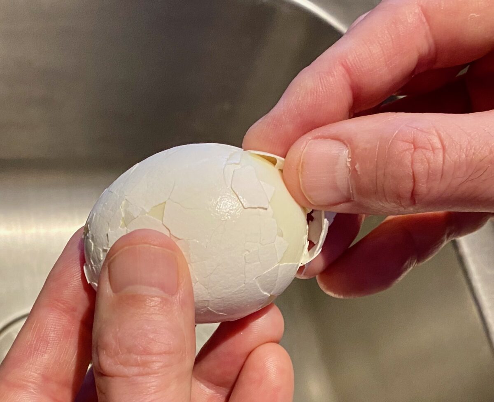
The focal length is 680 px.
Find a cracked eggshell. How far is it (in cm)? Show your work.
Pixel: (212, 224)
Endpoints: (101, 195), (319, 250)
Size in the image = √((319 − 101)² + (250 − 195)²) = 225 px
Actual size ≈ 5.5 cm
Distance = focal length × actual size ÷ size in the image = 680 × 5.5 ÷ 225 = 16.6 cm
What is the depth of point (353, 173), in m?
0.171
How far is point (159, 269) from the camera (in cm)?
15.3
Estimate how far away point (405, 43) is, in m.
0.198
